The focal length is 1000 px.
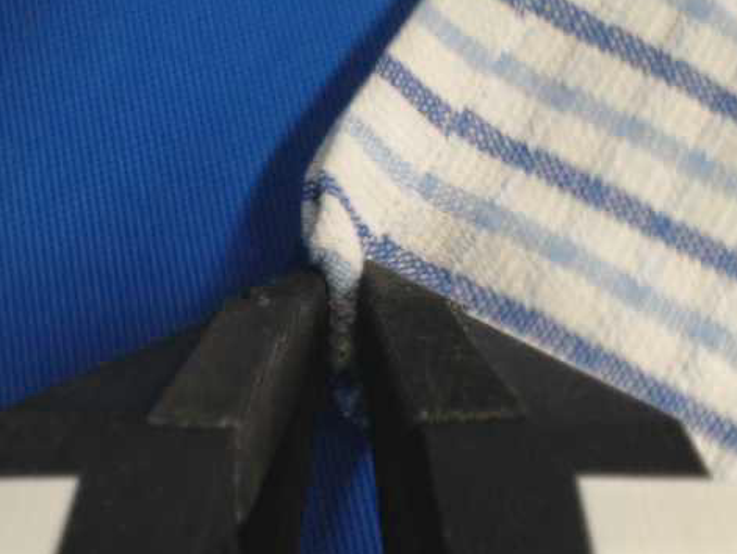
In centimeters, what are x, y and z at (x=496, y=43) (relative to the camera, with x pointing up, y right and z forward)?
(4.0, 2.2, 17.1)

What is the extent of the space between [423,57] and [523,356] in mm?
73

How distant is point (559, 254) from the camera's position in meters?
0.162

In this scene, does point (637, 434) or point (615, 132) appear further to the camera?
point (615, 132)

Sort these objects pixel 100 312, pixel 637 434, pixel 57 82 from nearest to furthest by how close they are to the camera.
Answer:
pixel 637 434 < pixel 100 312 < pixel 57 82

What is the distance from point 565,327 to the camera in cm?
14.2

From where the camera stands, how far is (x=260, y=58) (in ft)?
0.571

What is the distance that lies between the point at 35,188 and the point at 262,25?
0.161 feet

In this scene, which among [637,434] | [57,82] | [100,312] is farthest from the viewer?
[57,82]

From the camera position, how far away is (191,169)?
0.552ft

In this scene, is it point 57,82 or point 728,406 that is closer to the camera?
point 728,406

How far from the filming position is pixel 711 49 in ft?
0.571

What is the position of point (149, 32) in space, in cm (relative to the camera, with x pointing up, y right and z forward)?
(4.4, -3.9, 17.5)

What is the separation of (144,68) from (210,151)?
0.066 ft

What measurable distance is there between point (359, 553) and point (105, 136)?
0.082 m

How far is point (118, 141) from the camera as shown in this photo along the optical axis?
169mm

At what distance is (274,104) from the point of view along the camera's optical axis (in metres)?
0.172

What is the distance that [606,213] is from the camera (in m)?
0.165

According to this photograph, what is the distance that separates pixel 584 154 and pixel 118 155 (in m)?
0.079

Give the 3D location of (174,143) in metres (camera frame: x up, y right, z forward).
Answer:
(0.023, -0.033, 0.170)

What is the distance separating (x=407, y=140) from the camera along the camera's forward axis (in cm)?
16.1

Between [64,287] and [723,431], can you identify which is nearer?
[723,431]
